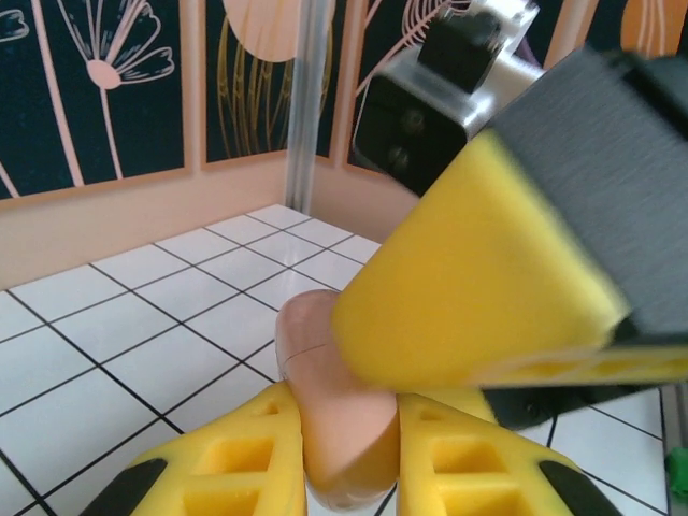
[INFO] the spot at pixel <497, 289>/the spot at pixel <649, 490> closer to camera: The spot at pixel <497, 289>
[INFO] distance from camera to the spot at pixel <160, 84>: 0.591 meters
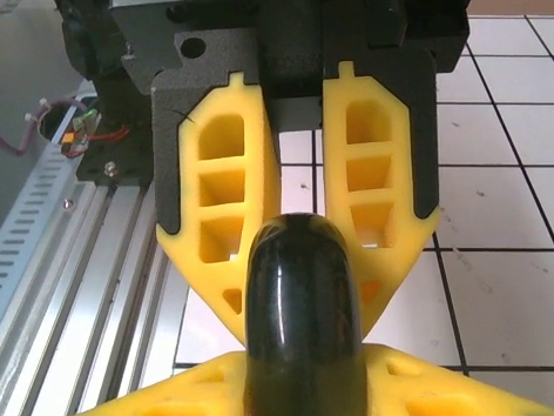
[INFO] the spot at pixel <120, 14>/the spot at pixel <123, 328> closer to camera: The spot at pixel <120, 14>
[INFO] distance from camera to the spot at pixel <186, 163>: 0.109 meters
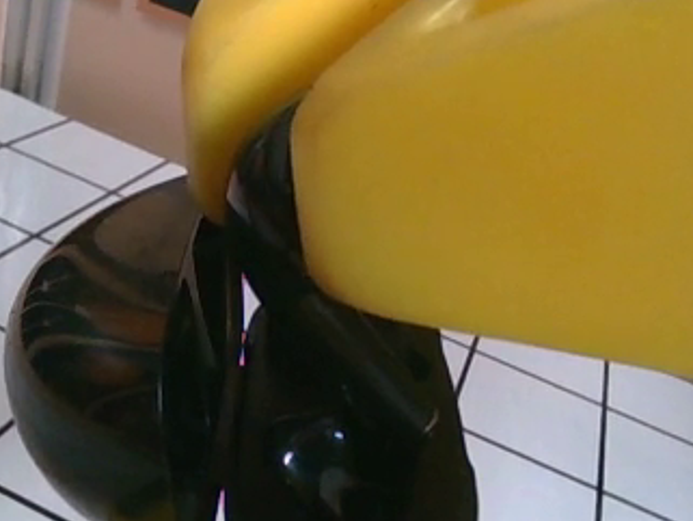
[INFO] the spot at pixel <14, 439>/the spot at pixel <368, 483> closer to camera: The spot at pixel <368, 483>
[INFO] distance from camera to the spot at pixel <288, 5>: 0.065 meters
